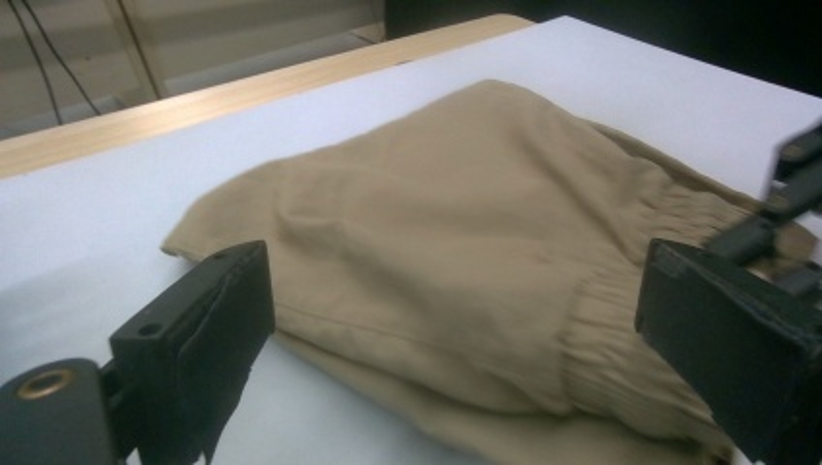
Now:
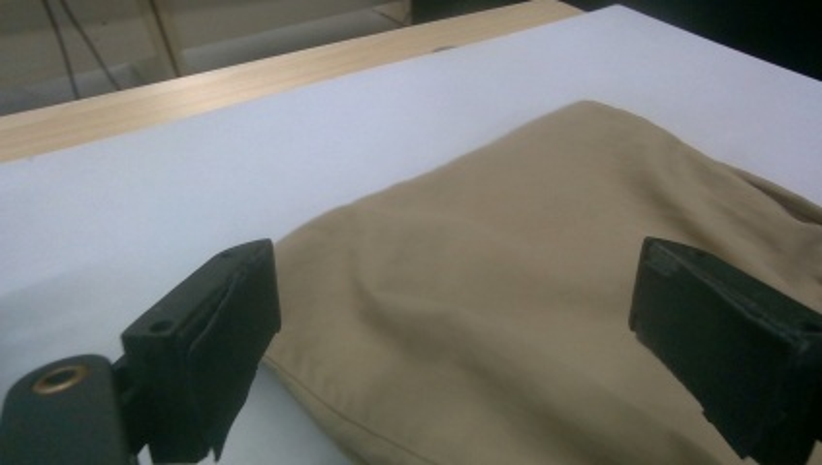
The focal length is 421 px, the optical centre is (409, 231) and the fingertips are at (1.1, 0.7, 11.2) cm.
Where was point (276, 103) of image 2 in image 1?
[248, 116]
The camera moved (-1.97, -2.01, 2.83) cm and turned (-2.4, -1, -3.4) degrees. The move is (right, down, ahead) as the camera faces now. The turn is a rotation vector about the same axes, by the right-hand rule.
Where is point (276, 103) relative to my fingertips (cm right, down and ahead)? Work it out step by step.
Match in image 1: (248, 116)
Lens distortion: small
Without the rotation = (248, 116) rotated by (2.4, 1, 3.4) degrees = (262, 88)
Parallax in y = 88 − 103 = -15 px
Pixels from centre = 88 − 231 = -143 px
Depth = (focal length × move down − pixels from centre × move ahead) / parallax = (421 × (-2.01) − (-143) × 2.83) / (-15) = (-846.21 − (-404.69)) / (-15) = -441.52 / (-15) = 29.4 cm
Right of the camera = (x − centre x) × depth / focal length = (276 − 409) × 29.4 / 421 = -9.3 cm
Down from the camera = (y − centre y) × depth / focal length = (103 − 231) × 29.4 / 421 = -8.9 cm
Offset = (right, down, depth) − fingertips = (-9.3, -8.9, 29.4) − (1.1, 0.7, 11.2) = (-10.4, -9.6, 18.2) cm
Is that point where the fingertips would close? no
